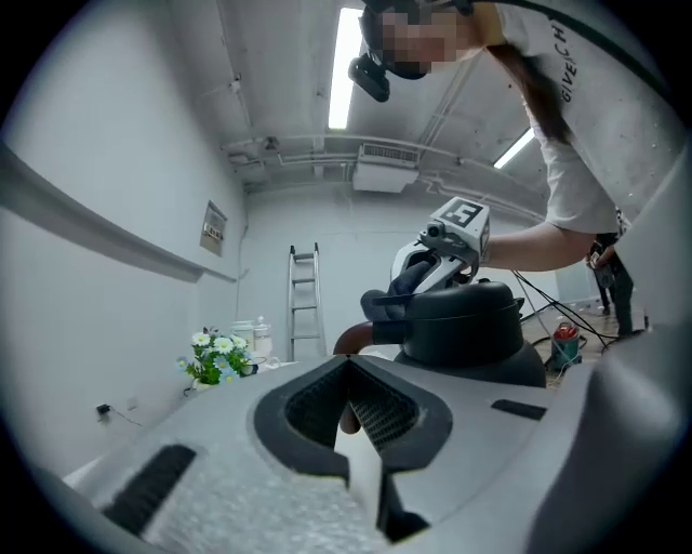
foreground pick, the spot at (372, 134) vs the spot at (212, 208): the spot at (212, 208)
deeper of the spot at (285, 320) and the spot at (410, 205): the spot at (410, 205)
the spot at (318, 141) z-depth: 192 centimetres
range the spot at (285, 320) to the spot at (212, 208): 169 centimetres
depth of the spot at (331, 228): 250 centimetres
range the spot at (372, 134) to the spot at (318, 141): 84 centimetres
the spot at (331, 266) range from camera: 236 centimetres
